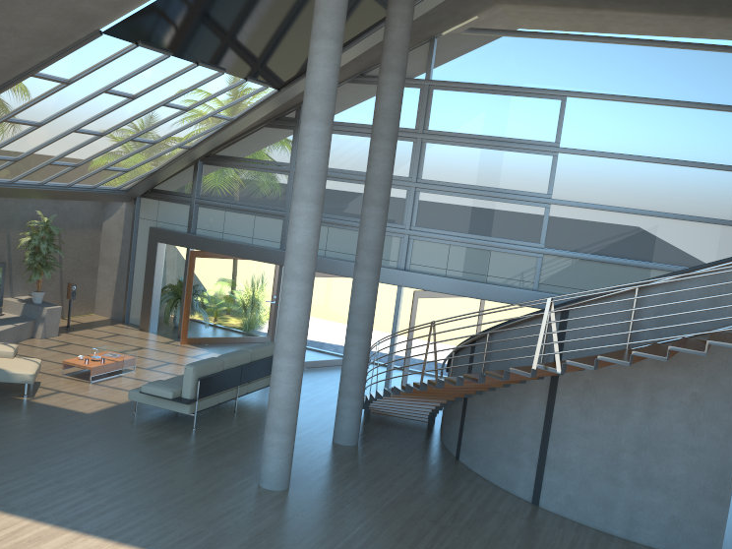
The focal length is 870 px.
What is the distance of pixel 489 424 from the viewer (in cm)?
1188

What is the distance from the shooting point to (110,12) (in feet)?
34.6

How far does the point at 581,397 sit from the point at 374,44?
23.7 feet

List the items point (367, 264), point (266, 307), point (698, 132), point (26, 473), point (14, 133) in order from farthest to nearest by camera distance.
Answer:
point (266, 307) > point (698, 132) > point (14, 133) > point (367, 264) > point (26, 473)

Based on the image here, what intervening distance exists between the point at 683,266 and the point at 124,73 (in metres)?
9.61

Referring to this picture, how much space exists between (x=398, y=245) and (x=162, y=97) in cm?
511

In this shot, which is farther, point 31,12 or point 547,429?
point 547,429

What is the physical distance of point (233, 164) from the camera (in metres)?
17.8

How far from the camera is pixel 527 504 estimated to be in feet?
36.5

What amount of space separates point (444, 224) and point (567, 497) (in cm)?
646

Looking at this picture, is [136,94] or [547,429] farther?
[136,94]

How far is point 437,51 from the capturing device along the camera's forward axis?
52.2ft

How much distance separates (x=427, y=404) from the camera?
1295cm

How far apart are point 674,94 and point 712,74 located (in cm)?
67

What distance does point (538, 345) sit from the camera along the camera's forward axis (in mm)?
9598

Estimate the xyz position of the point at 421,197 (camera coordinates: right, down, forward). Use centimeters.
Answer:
(102, -142, 1614)

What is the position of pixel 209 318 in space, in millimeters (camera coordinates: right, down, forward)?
(-3322, 927, 18351)

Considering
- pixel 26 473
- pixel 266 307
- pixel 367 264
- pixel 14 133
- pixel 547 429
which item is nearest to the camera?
pixel 26 473

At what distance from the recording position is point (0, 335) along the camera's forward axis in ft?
50.8

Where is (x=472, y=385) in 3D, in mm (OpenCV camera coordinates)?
(1296, 1347, 10657)

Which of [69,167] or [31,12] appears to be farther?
[69,167]

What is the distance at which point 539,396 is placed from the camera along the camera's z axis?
36.5ft

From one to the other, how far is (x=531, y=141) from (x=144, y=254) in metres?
8.91
